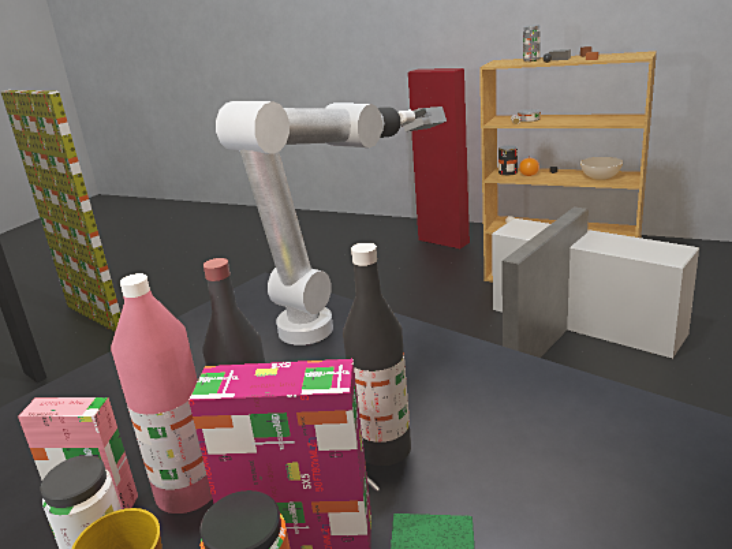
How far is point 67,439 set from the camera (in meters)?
0.737

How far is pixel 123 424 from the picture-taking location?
96.2 cm

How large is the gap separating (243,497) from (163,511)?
0.255 m

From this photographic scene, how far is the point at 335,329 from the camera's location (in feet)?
3.849

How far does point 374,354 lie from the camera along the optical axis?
763mm

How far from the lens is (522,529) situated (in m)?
0.728

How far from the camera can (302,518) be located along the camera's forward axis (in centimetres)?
68.4

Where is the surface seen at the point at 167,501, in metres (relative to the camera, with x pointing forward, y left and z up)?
(0.780, 0.253, -0.290)

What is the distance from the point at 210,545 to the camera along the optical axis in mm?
551

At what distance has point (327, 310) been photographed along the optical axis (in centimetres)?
117.1

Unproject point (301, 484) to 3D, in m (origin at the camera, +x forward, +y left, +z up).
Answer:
(0.664, 0.070, -0.225)

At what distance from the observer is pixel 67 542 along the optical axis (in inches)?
25.70

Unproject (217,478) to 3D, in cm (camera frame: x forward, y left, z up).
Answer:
(66.5, 16.1, -22.1)
